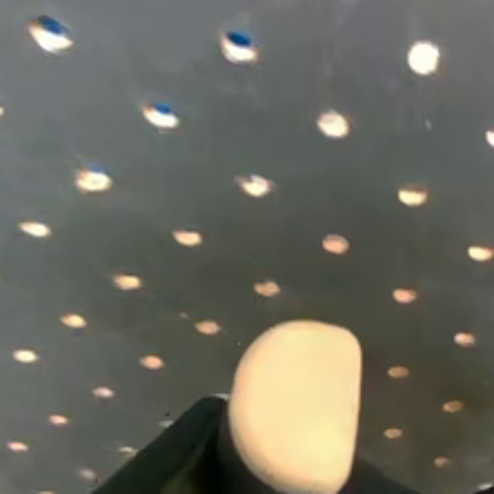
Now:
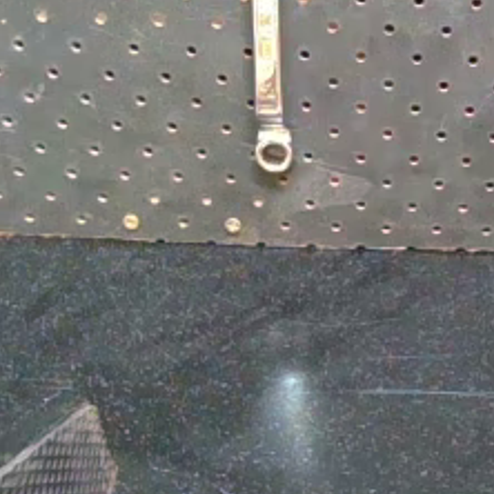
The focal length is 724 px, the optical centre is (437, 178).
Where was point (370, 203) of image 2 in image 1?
out of view
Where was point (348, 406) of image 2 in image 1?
out of view
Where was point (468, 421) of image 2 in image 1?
out of view
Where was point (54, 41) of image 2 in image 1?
out of view
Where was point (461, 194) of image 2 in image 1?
out of view
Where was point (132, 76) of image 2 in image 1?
out of view
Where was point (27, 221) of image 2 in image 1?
out of view
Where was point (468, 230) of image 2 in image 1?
out of view
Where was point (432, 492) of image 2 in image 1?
out of view
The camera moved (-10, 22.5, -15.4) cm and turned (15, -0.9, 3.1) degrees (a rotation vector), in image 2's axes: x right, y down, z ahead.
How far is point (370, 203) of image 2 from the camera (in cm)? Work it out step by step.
In image 1: out of view, so can't triangulate
Depth: about 37.5 cm
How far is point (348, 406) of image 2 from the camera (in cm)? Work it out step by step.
In image 1: out of view, so can't triangulate
Depth: about 29.6 cm
